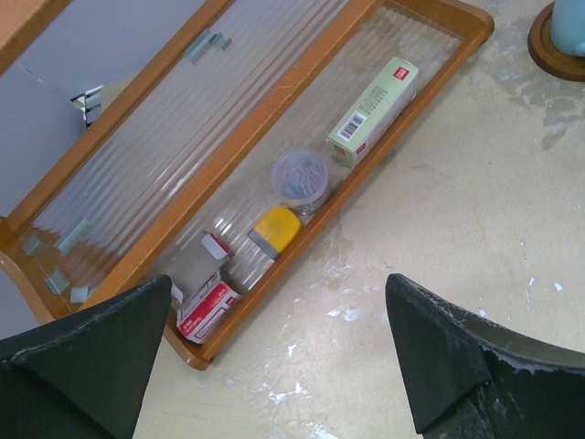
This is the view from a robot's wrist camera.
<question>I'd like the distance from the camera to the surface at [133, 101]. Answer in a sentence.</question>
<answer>It's 0.316 m away.</answer>
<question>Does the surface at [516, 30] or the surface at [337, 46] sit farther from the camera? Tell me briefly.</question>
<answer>Probably the surface at [516, 30].</answer>
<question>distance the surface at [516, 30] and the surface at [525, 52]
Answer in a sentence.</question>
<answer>The distance is about 0.032 m.</answer>
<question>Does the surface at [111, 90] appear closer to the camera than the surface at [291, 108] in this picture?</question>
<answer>no</answer>
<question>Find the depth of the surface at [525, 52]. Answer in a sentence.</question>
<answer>It's roughly 0.399 m from the lens.</answer>
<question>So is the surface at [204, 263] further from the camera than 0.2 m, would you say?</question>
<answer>yes</answer>
